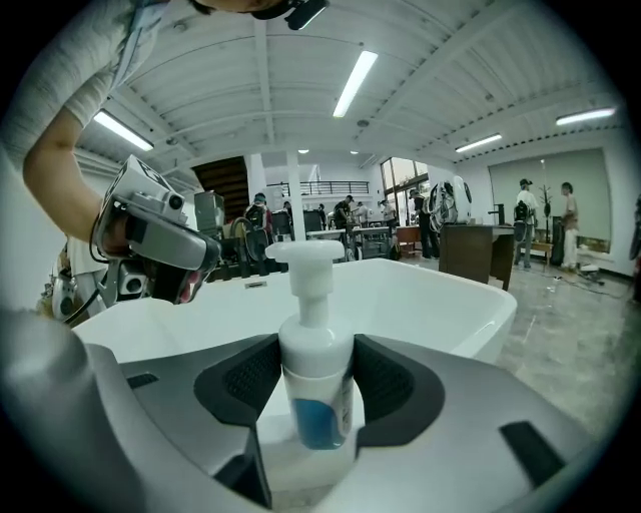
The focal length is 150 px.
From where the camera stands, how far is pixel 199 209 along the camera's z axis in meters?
2.673

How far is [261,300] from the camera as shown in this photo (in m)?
0.693

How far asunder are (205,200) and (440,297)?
3841 millimetres

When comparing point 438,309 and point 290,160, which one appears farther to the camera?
point 290,160

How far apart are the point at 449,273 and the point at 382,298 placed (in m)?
0.804

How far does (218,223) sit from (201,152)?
5.259 feet

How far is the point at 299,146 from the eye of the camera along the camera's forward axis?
265.4cm

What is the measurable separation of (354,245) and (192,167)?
4141 millimetres

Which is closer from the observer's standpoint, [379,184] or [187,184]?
[187,184]

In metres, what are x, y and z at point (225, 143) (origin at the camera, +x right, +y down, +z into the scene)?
(-1.836, -2.352, 2.335)

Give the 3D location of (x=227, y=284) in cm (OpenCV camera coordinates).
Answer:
(-43.9, 11.9, 68.1)

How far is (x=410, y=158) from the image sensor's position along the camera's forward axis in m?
3.118

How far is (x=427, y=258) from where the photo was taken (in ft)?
10.092

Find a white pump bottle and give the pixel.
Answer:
(315,372)

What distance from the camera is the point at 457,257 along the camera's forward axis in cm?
93.6

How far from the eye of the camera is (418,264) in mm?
2741

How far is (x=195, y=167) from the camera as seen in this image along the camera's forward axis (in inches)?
103.29

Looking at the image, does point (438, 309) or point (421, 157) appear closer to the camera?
point (438, 309)
